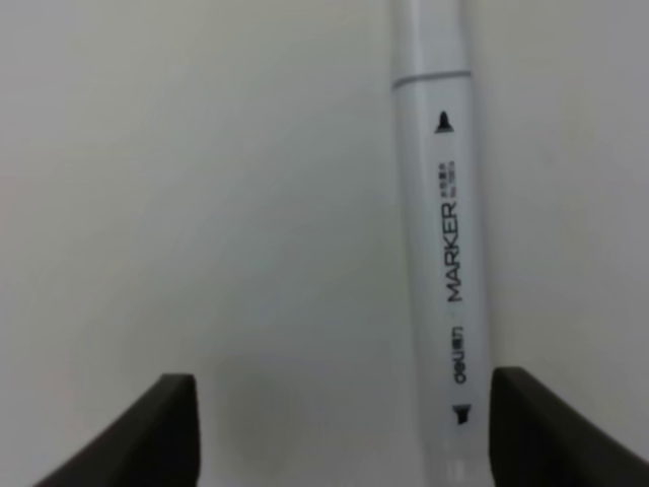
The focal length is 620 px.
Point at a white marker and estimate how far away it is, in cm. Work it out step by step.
Location: (439, 233)
Edges: (405, 246), (484, 240)
Size in pixels = sqrt((484 - 405)**2 + (246 - 240)**2) = 79 px
Actual size ~ 1.8 cm
Depth = focal length * actual size / size in pixels = 620 * 1.8 / 79 = 14.1 cm
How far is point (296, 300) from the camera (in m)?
0.15
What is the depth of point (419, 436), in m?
0.15
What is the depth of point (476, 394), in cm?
14.0
